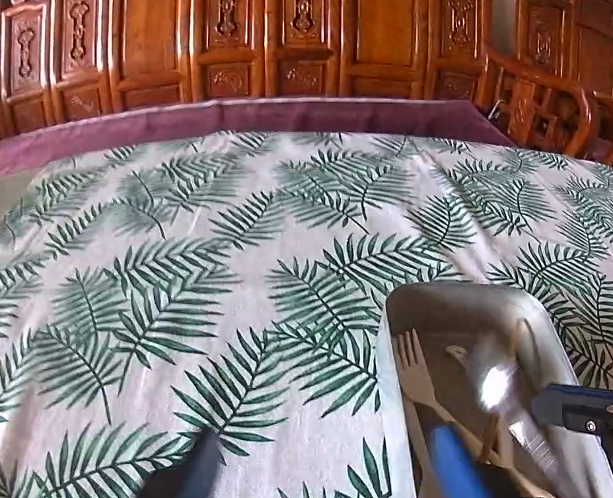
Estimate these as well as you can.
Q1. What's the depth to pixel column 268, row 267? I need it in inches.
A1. Close to 14.2 in.

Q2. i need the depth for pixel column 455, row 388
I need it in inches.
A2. The depth is 10.2 in.

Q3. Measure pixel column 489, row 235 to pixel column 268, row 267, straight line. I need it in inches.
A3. Around 9.5 in.

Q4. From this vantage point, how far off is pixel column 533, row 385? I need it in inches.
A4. 9.8 in, roughly.

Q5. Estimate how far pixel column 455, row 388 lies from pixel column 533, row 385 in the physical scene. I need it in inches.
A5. About 2.4 in, straight-line.

